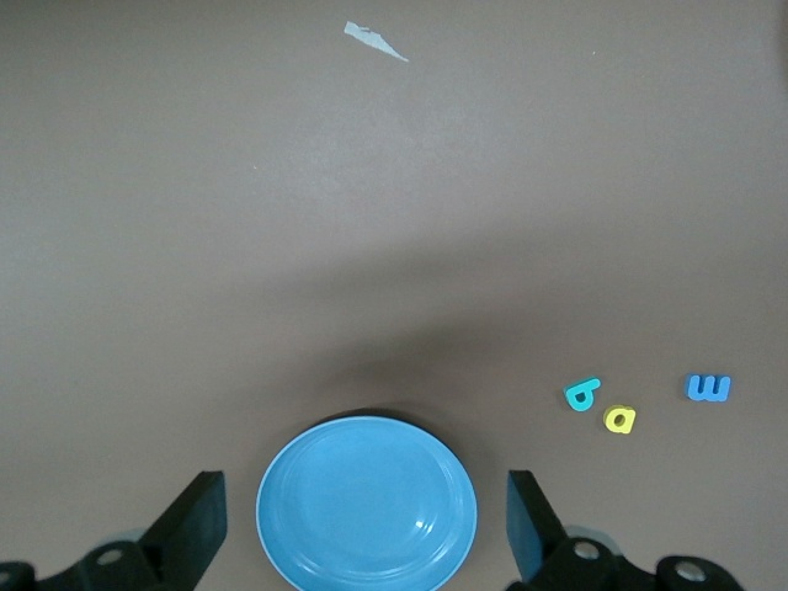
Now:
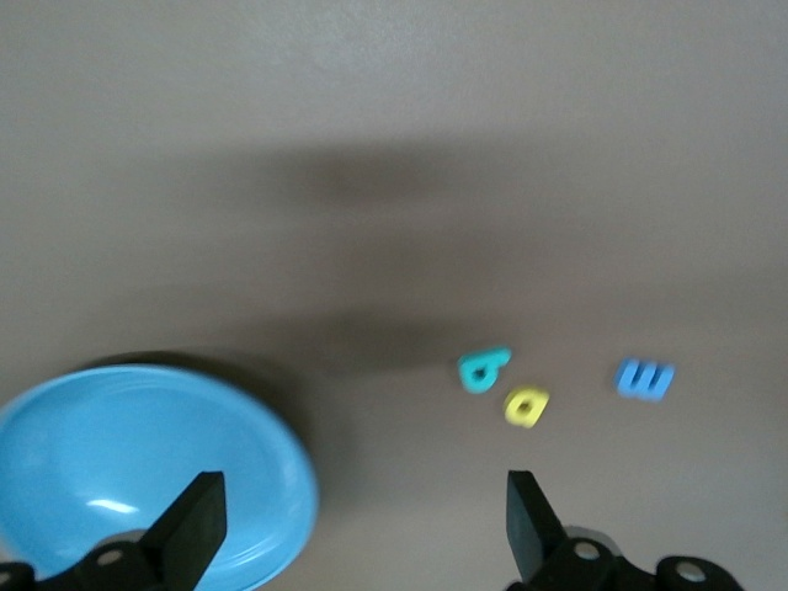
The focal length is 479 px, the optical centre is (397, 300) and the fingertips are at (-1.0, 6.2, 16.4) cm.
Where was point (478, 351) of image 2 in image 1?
[576, 381]
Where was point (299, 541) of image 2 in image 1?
[470, 540]
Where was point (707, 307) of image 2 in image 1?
[742, 326]
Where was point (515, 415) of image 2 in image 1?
[613, 426]
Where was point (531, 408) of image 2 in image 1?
[624, 419]
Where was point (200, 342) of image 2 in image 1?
[383, 399]
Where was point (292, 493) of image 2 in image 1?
[460, 501]
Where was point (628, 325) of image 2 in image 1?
[684, 348]
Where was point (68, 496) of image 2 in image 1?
[303, 520]
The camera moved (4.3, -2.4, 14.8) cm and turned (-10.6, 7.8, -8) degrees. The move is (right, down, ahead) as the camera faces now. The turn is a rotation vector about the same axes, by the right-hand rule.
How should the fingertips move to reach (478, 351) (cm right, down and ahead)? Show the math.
Same point in image 1: (576, 381)
Lens distortion: small
Without the rotation = (576, 381) rotated by (10.6, -7.8, 8) degrees = (496, 309)
Shift in y = 309 - 351 = -42 px
Pixels from centre = 309 - 300 = 9 px
Depth = (focal length · move down - pixels from centre · move ahead) / shift = (479 · (-2.4) - 9 · 14.8) / (-42) = (-1149.6 - 133.2) / (-42) = -1282.8 / (-42) = 30.5 cm
Right of the camera = (x - centre x) · depth / focal length = (478 - 397) · 30.5 / 479 = 5.2 cm
Down from the camera = (y - centre y) · depth / focal length = (351 - 300) · 30.5 / 479 = 3.2 cm
Offset = (right, down, depth) - fingertips = (5.2, 3.2, 30.5) - (-1.0, 6.2, 16.4) = (6.2, -3.0, 14.1) cm
Between the fingers? no
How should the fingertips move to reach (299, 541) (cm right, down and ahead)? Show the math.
Same point in image 1: (470, 540)
Lens distortion: small
Without the rotation = (470, 540) rotated by (10.6, -7.8, 8) degrees = (376, 439)
Shift in y = 439 - 541 = -102 px
Pixels from centre = 439 - 300 = 139 px
Depth = (focal length · move down - pixels from centre · move ahead) / shift = (479 · (-2.4) - 139 · 14.8) / (-102) = (-1149.6 - 2057.2) / (-102) = -3206.8 / (-102) = 31.4 cm
Right of the camera ≈ -6.5 cm
Down from the camera ≈ 15.9 cm
Offset = (right, down, depth) - fingertips = (-6.5, 15.9, 31.4) - (-1.0, 6.2, 16.4) = (-5.5, 9.7, 15.0) cm
Between the fingers? no
